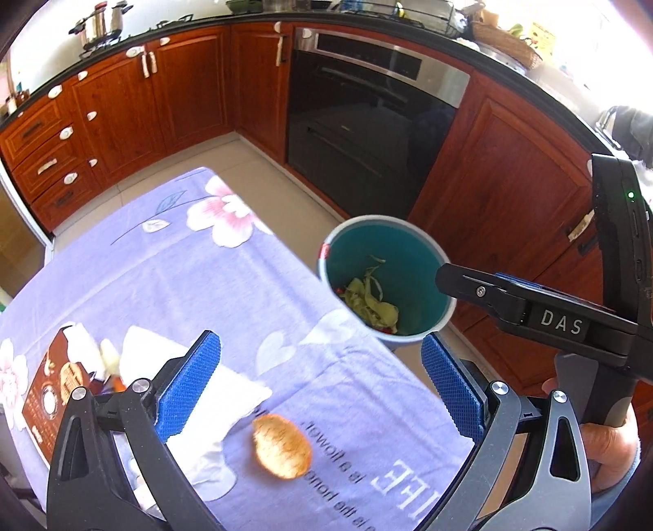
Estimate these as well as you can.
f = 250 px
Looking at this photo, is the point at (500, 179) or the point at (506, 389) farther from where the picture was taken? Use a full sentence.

Checking the point at (500, 179) against the point at (506, 389), the farther from the camera turns out to be the point at (500, 179).

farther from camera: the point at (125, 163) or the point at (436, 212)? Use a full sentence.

Comparing the point at (436, 212) and the point at (125, 163), the more distant object is the point at (125, 163).

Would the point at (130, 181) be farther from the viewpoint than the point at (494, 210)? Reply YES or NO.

YES.

